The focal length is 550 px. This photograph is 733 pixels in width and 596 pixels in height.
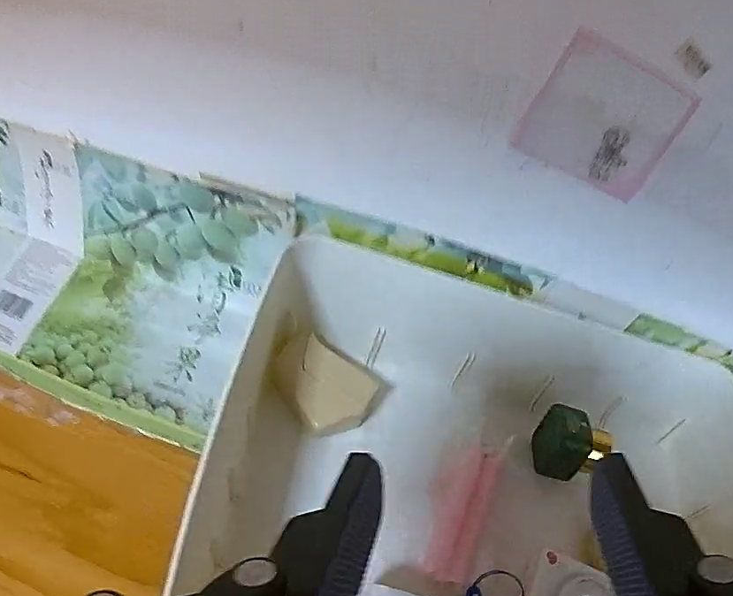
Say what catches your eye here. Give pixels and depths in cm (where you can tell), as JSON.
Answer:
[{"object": "cream-coloured angular block", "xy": [329, 390], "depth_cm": 30.7}, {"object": "gold cap", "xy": [601, 444]}]

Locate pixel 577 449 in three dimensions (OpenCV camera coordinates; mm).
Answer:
(126, 92, 301)

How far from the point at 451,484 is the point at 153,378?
0.192 m

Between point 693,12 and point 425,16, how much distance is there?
0.122 metres

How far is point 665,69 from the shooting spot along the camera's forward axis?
20.7 centimetres

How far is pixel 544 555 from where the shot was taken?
266 mm

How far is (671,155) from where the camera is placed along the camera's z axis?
0.235 metres

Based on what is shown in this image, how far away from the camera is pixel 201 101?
26.8 cm

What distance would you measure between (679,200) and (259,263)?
0.813ft

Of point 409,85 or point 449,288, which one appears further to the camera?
point 449,288

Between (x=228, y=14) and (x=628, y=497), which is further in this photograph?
(x=228, y=14)

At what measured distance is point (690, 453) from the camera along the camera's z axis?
1.080ft

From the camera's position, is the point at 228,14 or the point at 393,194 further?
the point at 393,194

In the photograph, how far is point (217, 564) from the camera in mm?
231

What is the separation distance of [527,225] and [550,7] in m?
0.119

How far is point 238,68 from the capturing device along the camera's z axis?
25.3 centimetres

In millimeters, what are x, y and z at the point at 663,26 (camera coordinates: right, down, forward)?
(126, -126, 194)

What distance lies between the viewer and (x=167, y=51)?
25.2 centimetres
